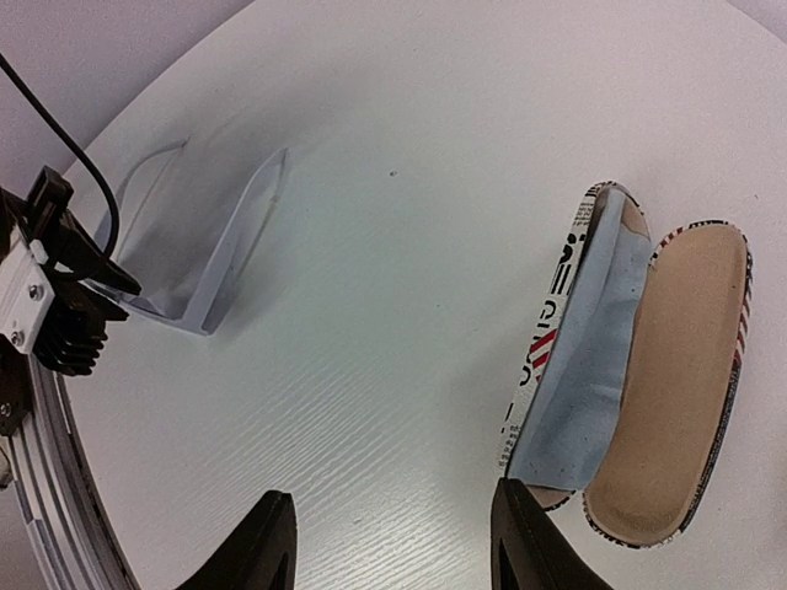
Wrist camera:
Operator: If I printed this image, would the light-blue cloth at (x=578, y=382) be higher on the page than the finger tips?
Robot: Yes.
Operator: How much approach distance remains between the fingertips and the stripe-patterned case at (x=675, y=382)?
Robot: 6.4 cm.
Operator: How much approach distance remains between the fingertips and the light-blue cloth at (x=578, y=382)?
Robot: 8.5 cm.
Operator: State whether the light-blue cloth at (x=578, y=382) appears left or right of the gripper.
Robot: Right.
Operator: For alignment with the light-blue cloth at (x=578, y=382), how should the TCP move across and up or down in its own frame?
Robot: Right: 9.4 cm, down: 3.1 cm.
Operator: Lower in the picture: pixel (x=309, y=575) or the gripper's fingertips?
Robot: Pixel (x=309, y=575).
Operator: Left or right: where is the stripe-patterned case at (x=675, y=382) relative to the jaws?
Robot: Right.
